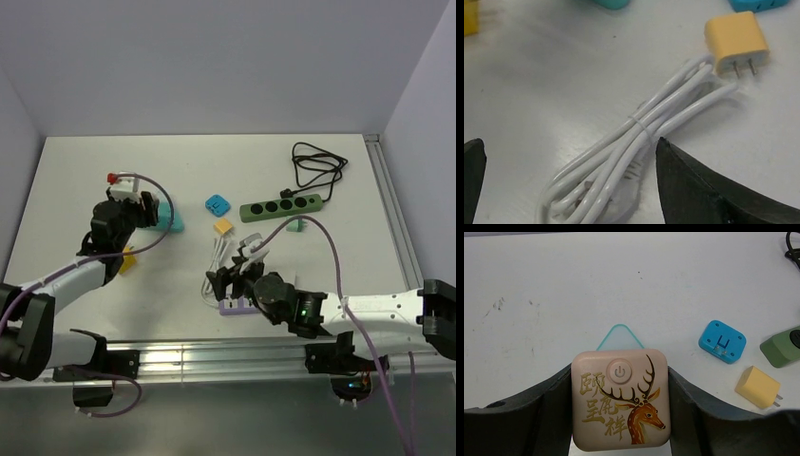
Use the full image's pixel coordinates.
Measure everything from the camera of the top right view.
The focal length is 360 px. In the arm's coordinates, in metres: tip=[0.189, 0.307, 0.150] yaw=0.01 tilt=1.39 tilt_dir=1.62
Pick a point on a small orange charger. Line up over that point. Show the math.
Small orange charger: at (734, 42)
Going straight down, the gripper lands at: (612, 211)
Gap right in the image ≈ 0.106 m
Gap up in the image ≈ 0.132 m
Image right, in the arm's axes = (cos(yaw), sin(yaw)) = (cos(0.01), sin(0.01)) = (1.000, 0.010)
Image up, in the arm's axes = (-sin(yaw), cos(yaw)) = (-0.010, 1.000)
Move = gap right × image right + gap up × image up = 0.106 × (1.000, 0.010) + 0.132 × (-0.010, 1.000) = (0.105, 0.133) m
New position = tip + move = (0.189, 0.307) + (0.105, 0.133) = (0.294, 0.440) m
Length of the move = √(0.105² + 0.133²) = 0.169 m
Lined up already (within 0.02 m)? 0.169 ≥ 0.02, so no
